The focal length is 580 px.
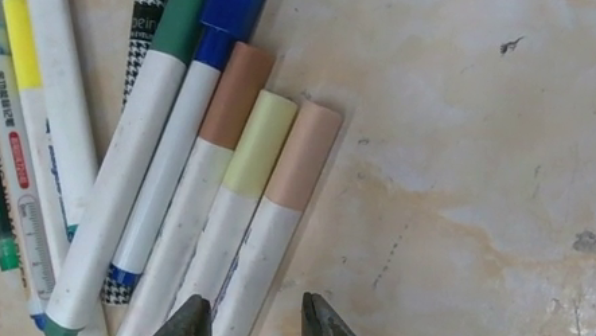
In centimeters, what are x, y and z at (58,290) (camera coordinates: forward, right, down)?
(17.4, -7.4, 3.8)

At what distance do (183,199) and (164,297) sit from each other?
0.107ft

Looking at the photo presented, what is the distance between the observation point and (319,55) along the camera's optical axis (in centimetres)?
17.8

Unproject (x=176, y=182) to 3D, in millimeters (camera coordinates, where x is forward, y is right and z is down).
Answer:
(179, -38, 5)

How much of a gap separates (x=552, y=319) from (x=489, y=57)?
0.247 feet

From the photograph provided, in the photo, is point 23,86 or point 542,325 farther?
point 23,86

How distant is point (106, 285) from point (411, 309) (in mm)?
94

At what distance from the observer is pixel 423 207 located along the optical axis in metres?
0.170

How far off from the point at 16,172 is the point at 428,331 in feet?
0.460

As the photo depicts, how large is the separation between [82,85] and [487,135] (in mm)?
124

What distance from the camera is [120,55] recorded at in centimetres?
19.1

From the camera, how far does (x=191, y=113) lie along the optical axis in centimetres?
17.6

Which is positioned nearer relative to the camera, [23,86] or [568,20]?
[568,20]

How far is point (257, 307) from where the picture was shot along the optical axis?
0.180 metres

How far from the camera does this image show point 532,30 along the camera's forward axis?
0.542ft

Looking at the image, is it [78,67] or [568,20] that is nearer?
[568,20]

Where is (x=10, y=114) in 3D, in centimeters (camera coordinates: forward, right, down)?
(18.9, -9.5, -1.7)

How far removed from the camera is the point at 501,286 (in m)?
0.165

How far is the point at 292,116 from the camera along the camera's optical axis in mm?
179

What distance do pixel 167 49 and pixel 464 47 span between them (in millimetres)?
85

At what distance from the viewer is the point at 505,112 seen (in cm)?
16.6
